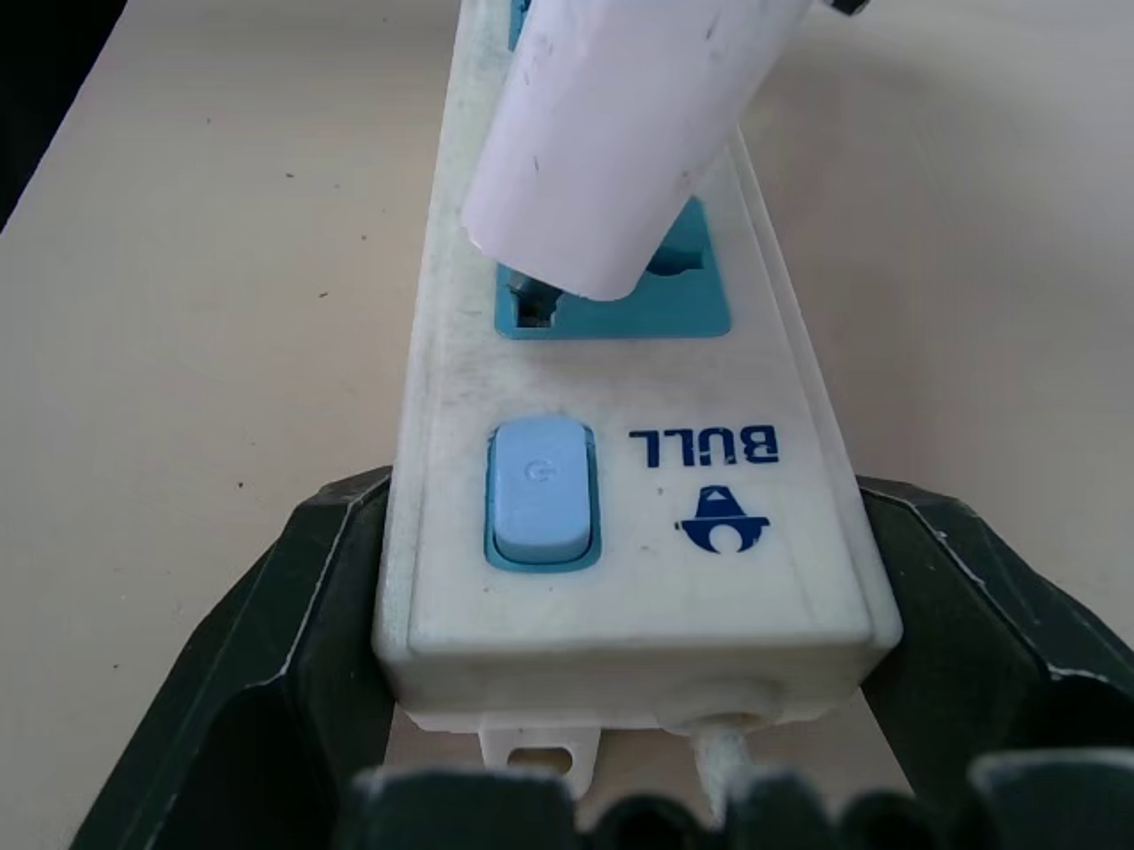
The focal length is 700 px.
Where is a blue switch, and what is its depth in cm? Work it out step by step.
Location: (541, 500)
Opposite edges: (489, 492), (590, 492)
Size in the image = 590 - 489 = 101 px
Real size ≈ 1.1 cm
Distance from the camera = focal length · real size / size in the image = 700 · 1.1 / 101 = 7.6 cm
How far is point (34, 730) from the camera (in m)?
0.095
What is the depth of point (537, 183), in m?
0.078
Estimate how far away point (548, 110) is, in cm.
7.2
